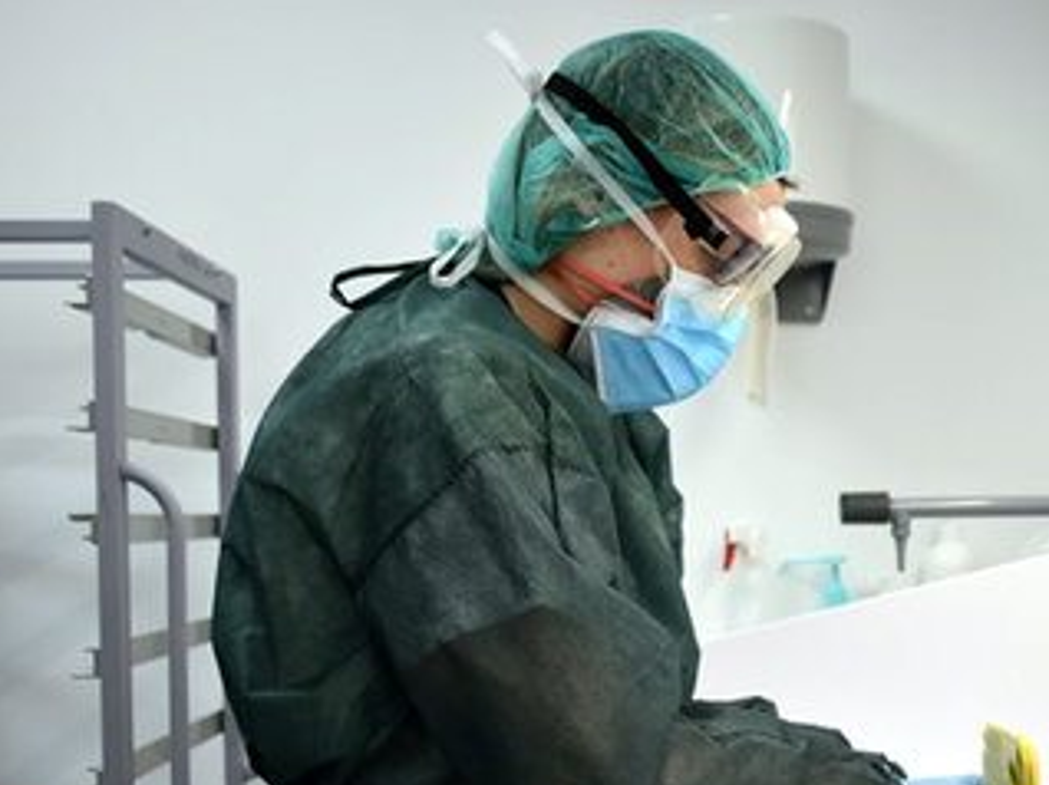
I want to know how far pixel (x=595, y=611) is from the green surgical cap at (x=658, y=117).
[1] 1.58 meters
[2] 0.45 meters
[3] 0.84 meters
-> [2]
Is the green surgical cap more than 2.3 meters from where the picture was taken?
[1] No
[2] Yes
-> [1]
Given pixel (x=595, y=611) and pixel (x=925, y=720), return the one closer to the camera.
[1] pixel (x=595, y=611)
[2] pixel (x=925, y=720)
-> [1]
